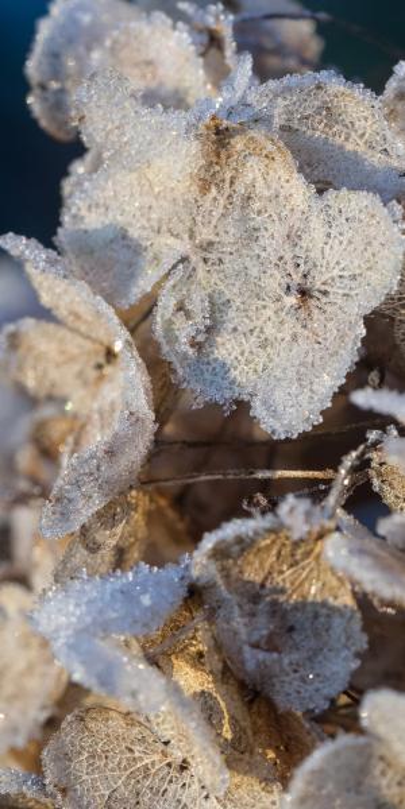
What depth would a depth sensor at the camera report for the brown twig located at (266, 442), in inches? -> about 5.3 inches
